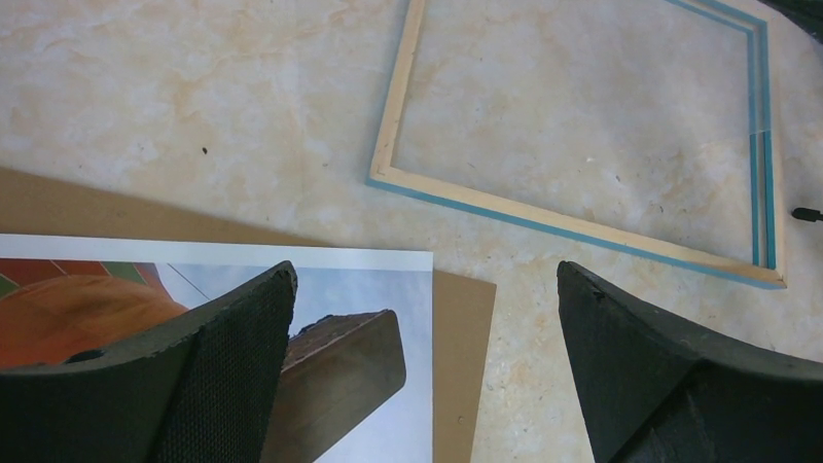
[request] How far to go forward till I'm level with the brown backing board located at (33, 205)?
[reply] 12.0cm
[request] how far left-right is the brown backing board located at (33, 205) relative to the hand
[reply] Left 27.3cm
